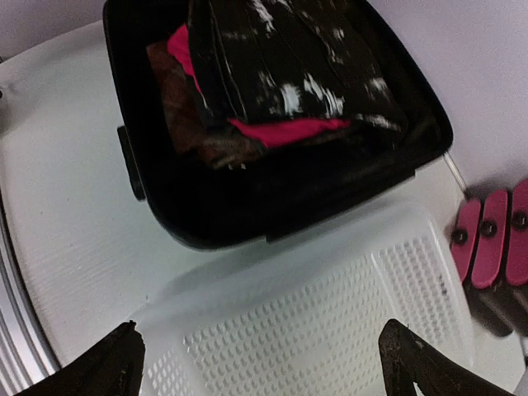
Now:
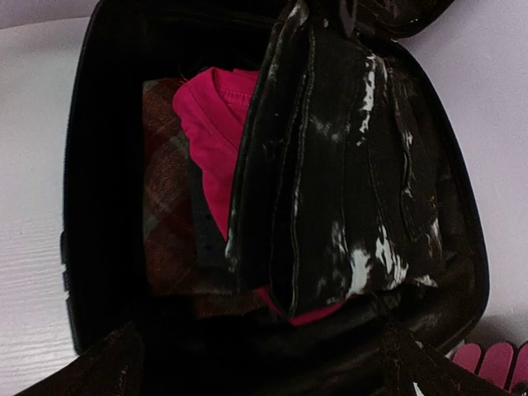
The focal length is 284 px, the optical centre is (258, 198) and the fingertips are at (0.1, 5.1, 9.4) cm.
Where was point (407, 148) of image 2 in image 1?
[329, 36]
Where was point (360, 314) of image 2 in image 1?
[338, 161]
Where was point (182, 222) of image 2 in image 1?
[189, 110]
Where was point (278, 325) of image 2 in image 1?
[272, 170]
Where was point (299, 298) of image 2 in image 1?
[246, 107]
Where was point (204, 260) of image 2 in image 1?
[206, 123]
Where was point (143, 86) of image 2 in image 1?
[146, 48]
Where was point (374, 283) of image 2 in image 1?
[309, 105]
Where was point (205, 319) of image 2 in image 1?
[220, 168]
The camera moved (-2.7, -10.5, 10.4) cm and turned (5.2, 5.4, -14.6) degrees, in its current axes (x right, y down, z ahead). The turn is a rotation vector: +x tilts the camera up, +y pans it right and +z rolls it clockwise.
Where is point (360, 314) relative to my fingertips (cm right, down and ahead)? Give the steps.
In image 1: (338, 161)
Lens distortion: too large to triangulate
Depth by eye ≈ 23.5 cm
Right of the camera ≈ 9.5 cm
Down from the camera ≈ 10.7 cm
From the fingertips = (right, down, depth) - fingertips = (9.5, 10.7, 23.5) - (0.1, 5.1, 9.4) = (9.4, 5.6, 14.1) cm
Between the fingers? no
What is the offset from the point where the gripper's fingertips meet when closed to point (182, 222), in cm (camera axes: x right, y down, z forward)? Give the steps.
In image 1: (189, 110)
Lens distortion: too large to triangulate
Depth by eye ≈ 18.9 cm
Right of the camera = (x - centre x) * depth / focal length = (182 - 258) * 18.9 / 284 = -5.1 cm
Down from the camera = (y - centre y) * depth / focal length = (222 - 198) * 18.9 / 284 = 1.6 cm
From the fingertips = (right, down, depth) - fingertips = (-5.1, 1.6, 18.9) - (0.1, 5.1, 9.4) = (-5.2, -3.5, 9.5) cm
Between the fingers? no
